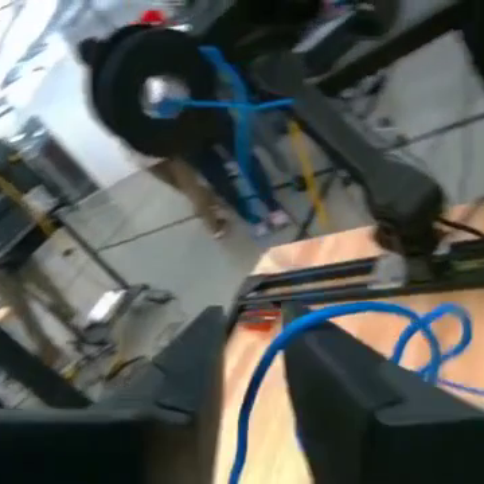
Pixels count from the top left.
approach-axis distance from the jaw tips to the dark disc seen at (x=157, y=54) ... 6.9 in
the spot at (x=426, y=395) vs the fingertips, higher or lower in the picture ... lower
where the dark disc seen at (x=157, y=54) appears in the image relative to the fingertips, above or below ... above
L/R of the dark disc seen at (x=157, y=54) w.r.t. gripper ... left
